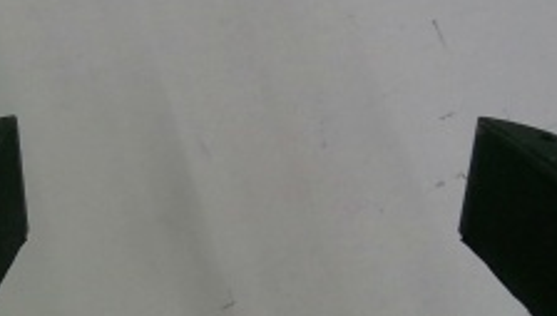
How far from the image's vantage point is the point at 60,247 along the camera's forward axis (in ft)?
0.706

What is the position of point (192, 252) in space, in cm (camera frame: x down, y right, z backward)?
(3.9, -3.6, -22.6)

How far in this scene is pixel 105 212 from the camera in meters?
0.221

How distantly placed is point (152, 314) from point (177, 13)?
131 mm

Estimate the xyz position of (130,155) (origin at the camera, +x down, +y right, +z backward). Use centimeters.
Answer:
(-0.1, -6.4, -22.6)

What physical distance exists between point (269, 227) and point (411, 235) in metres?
0.062

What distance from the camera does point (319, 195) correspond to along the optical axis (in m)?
0.241

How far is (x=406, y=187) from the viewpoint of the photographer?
0.250 meters

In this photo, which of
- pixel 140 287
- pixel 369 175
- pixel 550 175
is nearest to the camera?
pixel 550 175

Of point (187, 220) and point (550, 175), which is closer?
point (550, 175)

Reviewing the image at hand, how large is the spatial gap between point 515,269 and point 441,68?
7.16 inches

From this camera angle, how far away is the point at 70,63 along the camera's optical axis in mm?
226

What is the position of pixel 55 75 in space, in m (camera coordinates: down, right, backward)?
(-0.036, -0.098, -0.224)

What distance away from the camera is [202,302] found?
0.224 metres

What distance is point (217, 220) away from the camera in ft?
0.756

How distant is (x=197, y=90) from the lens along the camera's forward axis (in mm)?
237

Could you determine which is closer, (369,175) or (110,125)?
(110,125)

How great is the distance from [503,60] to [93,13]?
193mm

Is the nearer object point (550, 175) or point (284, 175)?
point (550, 175)

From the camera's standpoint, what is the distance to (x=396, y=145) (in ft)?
0.828

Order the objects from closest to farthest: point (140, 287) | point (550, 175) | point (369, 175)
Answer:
1. point (550, 175)
2. point (140, 287)
3. point (369, 175)

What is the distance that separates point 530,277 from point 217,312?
0.505ft

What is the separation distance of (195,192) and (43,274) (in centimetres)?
7.1
